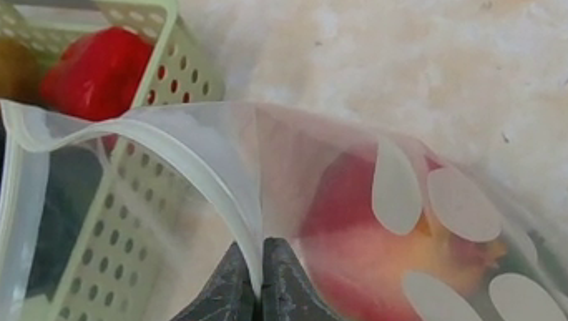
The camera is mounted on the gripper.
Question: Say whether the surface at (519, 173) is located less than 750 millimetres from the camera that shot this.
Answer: Yep.

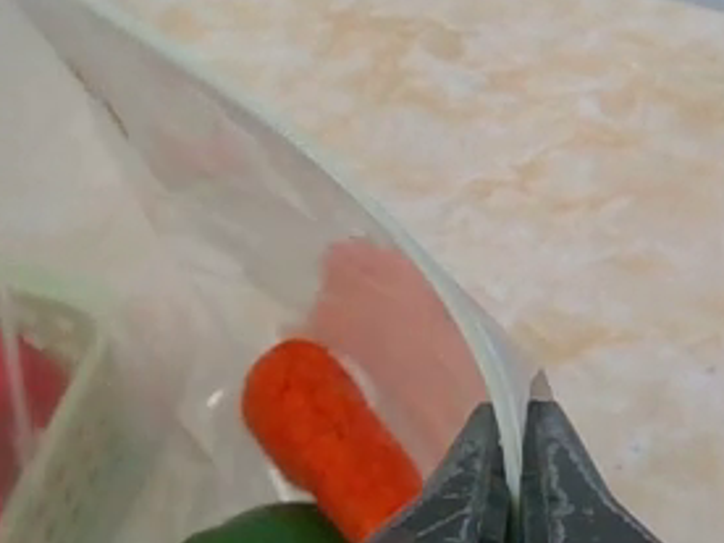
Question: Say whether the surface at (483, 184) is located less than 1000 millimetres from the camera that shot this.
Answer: Yep.

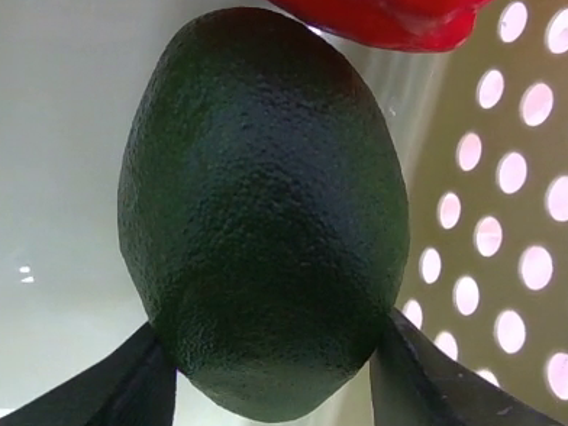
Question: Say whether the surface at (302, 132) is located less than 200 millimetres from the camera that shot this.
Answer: Yep.

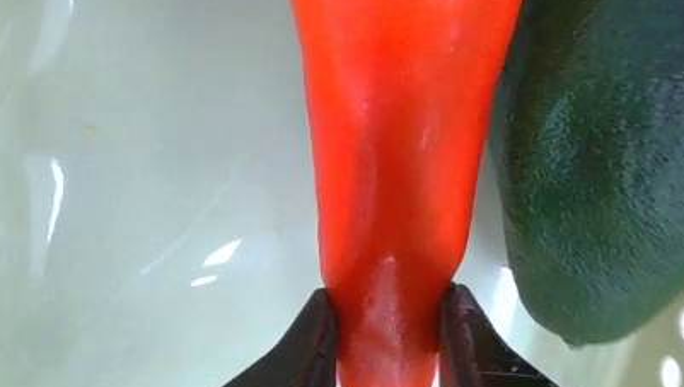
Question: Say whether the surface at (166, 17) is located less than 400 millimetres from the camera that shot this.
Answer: Yep.

